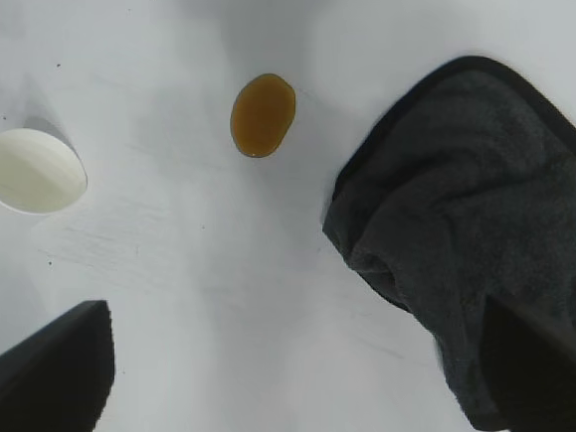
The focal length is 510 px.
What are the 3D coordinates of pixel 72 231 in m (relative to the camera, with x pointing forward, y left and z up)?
(0.392, 0.165, -0.012)

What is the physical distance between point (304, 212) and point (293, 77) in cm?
8.3

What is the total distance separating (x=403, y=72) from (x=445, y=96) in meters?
0.029

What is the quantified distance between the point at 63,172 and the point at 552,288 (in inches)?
12.48

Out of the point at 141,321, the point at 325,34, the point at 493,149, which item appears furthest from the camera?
the point at 141,321

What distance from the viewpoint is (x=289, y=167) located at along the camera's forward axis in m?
0.318

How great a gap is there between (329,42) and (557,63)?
122mm

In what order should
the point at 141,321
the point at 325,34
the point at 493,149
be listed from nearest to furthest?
the point at 493,149
the point at 325,34
the point at 141,321

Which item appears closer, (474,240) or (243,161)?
(474,240)

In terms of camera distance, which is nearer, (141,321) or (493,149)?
(493,149)

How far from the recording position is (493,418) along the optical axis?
26.8cm

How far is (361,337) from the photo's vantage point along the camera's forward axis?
0.306 m

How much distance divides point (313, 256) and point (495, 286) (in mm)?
105

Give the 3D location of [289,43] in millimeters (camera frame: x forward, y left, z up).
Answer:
(313, -1, 107)

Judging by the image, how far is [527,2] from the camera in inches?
10.16

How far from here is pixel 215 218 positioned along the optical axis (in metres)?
0.341

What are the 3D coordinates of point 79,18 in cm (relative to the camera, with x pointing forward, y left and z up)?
(37.9, 15.5, 14.7)

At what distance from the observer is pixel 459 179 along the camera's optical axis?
267mm

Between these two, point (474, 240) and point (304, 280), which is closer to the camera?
point (474, 240)

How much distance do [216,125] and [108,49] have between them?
0.352 ft

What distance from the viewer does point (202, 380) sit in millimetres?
351

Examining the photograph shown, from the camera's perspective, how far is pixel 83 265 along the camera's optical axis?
0.389 metres

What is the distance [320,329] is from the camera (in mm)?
315
